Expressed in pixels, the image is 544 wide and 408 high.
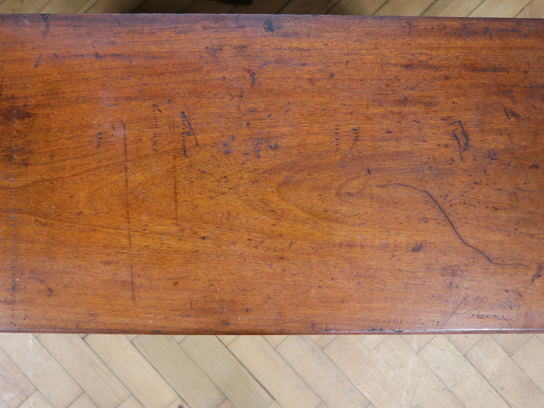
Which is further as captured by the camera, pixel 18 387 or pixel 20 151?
pixel 18 387

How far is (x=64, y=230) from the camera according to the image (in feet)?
2.86

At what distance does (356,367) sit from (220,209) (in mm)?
749

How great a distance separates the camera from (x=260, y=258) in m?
0.91

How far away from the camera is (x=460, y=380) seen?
1.43 meters

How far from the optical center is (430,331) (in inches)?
37.4

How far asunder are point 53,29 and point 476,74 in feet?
2.69

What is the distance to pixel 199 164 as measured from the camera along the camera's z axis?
0.90m

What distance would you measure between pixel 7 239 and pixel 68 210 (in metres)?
0.13

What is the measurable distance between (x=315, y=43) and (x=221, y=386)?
37.5 inches

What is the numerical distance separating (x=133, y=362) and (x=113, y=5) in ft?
3.31

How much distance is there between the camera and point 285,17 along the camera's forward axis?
92cm

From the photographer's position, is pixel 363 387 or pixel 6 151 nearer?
pixel 6 151

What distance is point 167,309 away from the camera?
89cm

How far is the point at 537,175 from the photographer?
978 millimetres

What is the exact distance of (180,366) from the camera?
1.35 m

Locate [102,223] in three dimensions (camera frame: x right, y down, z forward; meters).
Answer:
(-0.32, 0.04, 0.88)

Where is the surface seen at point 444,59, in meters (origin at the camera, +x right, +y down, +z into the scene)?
(0.33, -0.28, 0.96)

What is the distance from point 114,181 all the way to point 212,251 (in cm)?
23

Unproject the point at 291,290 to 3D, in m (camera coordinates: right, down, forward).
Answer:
(0.04, 0.16, 0.92)

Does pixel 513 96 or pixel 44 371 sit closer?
pixel 513 96
